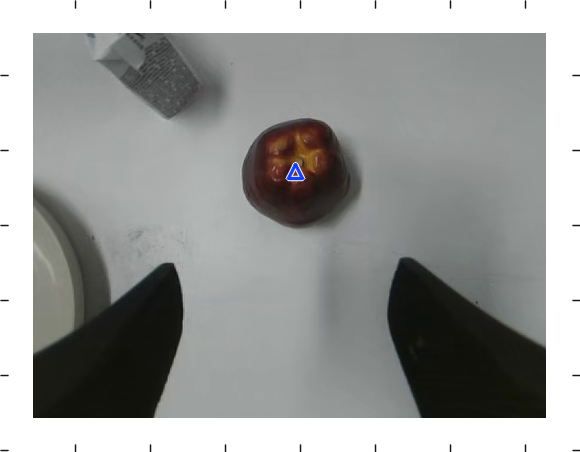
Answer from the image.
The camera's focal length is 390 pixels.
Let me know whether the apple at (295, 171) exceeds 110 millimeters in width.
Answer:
no
